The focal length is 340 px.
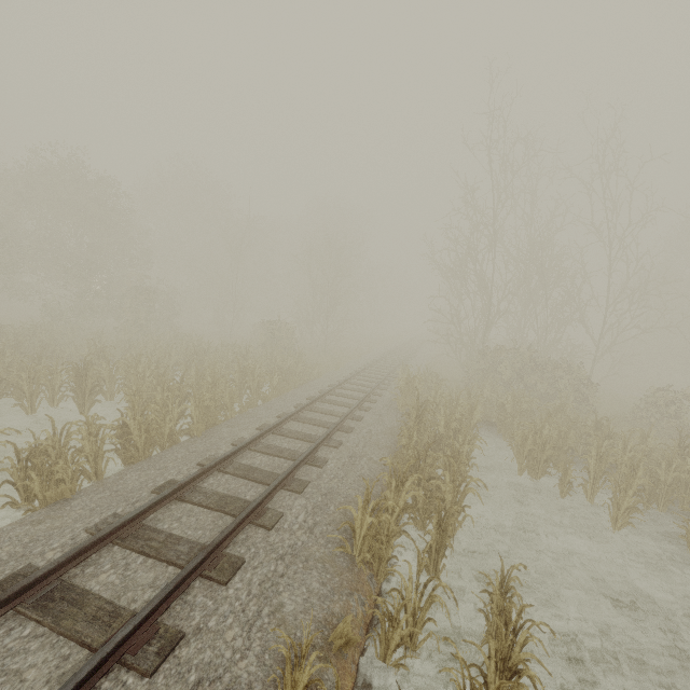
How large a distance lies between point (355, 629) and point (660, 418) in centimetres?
1764

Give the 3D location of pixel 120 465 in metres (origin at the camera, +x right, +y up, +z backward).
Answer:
(-5.89, -3.15, -9.04)

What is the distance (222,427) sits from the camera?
10242 millimetres

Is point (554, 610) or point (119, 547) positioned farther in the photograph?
point (554, 610)

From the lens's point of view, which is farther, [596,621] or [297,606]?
[596,621]

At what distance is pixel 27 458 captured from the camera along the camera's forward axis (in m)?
6.72

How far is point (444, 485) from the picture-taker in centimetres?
775

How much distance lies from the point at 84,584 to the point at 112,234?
26626 mm

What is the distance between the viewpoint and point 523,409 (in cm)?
1414

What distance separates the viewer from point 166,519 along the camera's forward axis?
5.79 m

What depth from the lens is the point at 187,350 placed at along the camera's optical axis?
57.8ft

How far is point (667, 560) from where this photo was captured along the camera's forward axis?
24.5 ft

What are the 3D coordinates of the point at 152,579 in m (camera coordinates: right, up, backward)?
(-2.56, -3.12, -4.59)

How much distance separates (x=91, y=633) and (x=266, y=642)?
191 cm

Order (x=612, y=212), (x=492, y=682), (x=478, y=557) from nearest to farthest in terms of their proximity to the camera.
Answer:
(x=492, y=682), (x=478, y=557), (x=612, y=212)

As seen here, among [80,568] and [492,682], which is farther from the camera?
[80,568]

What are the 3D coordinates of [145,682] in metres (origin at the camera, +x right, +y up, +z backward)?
(-1.97, -3.34, -3.40)

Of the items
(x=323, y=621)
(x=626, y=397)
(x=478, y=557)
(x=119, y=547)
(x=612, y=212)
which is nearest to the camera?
(x=323, y=621)

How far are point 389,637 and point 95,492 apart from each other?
5.80 m

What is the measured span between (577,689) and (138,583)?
609 cm

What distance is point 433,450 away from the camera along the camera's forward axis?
10.4 m
